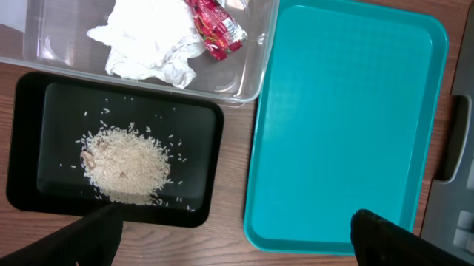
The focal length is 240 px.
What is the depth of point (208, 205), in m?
0.379
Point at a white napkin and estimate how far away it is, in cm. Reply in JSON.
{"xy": [150, 34], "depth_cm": 33.0}
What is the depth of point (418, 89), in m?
0.411
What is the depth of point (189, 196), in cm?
38.5
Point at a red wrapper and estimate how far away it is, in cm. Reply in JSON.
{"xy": [223, 33], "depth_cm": 34.0}
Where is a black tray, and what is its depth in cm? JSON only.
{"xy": [49, 188], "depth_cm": 36.0}
